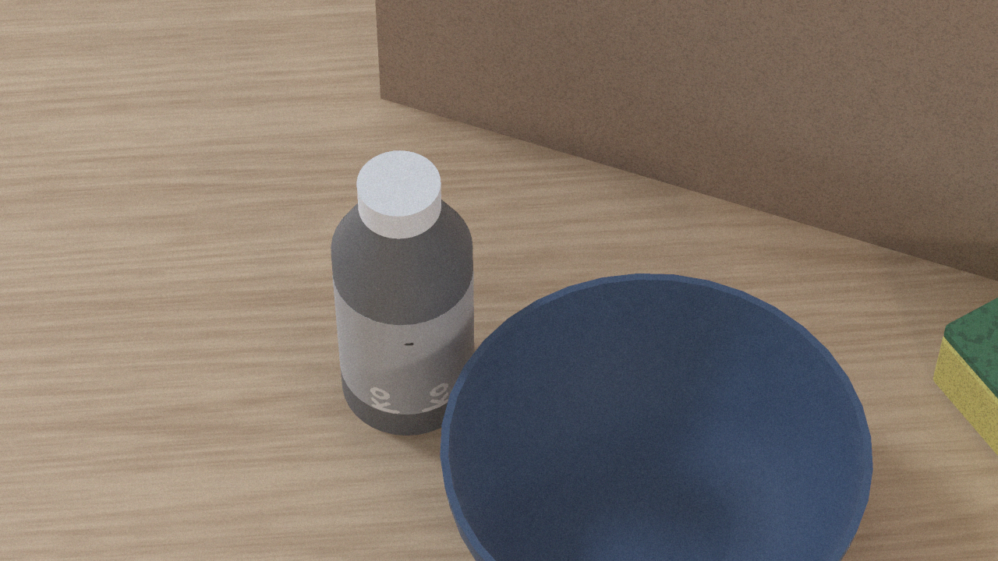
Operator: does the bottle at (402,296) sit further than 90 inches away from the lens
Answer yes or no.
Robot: no
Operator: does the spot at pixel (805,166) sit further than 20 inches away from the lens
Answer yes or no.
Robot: yes
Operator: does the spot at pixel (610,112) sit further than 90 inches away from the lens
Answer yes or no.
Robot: no
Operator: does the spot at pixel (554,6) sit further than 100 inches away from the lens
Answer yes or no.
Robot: no
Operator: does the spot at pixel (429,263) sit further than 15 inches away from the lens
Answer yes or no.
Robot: yes
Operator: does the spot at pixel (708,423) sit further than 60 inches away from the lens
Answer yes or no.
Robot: no
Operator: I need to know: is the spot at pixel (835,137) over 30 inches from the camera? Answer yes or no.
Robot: yes
